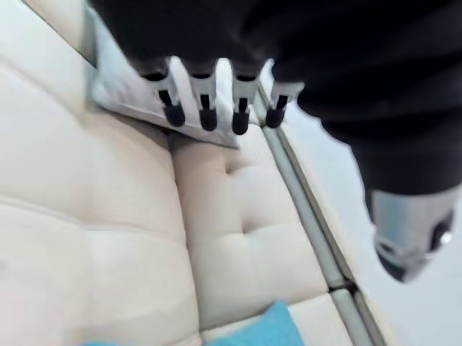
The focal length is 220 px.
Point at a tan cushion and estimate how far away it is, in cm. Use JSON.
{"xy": [253, 256], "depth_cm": 55.4}
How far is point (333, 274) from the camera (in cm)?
60.8
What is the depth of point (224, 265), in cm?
52.8
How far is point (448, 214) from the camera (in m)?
0.10
